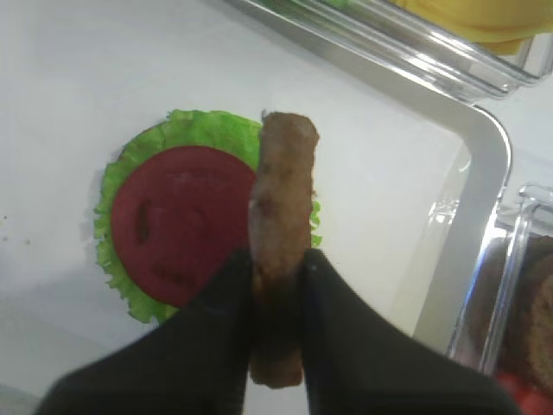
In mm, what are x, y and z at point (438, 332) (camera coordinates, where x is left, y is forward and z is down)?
(-92, 245, 79)

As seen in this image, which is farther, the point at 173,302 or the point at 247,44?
the point at 247,44

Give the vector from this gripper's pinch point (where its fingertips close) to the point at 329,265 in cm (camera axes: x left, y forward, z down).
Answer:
(-1.3, -1.7, -0.7)

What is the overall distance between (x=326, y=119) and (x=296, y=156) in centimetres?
13.4

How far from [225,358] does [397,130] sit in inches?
8.78

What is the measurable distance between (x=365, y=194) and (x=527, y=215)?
9.1 cm

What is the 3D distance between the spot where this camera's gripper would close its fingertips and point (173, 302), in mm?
94

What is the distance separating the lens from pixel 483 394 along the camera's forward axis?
0.05 m

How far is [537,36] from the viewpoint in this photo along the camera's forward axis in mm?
225

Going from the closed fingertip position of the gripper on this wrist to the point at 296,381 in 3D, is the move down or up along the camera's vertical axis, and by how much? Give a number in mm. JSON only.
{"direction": "down", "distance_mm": 28}

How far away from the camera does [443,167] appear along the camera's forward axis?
26.6 cm

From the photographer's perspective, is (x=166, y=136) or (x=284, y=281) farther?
(x=166, y=136)

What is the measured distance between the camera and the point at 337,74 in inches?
10.08

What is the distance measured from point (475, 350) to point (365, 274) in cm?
6.9

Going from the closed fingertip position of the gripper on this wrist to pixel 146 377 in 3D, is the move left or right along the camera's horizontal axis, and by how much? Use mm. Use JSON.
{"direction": "left", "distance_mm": 17}

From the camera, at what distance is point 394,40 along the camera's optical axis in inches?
9.07

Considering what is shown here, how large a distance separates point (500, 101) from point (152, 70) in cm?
21.8

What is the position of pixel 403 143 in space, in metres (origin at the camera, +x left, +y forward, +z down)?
(-0.078, 0.262, -0.031)

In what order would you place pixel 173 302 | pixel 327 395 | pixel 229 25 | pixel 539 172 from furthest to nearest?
pixel 539 172
pixel 229 25
pixel 173 302
pixel 327 395

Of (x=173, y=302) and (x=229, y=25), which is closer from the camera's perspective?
(x=173, y=302)

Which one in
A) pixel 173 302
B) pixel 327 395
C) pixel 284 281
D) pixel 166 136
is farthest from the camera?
pixel 166 136

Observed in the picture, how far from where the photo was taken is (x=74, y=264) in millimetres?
225

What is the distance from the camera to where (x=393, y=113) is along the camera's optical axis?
0.859 ft

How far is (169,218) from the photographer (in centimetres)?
20.3

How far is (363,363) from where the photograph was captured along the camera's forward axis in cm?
6.2

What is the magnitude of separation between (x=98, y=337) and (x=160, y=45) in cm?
16.3

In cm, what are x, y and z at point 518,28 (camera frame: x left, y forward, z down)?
(-12.4, 22.1, -8.6)
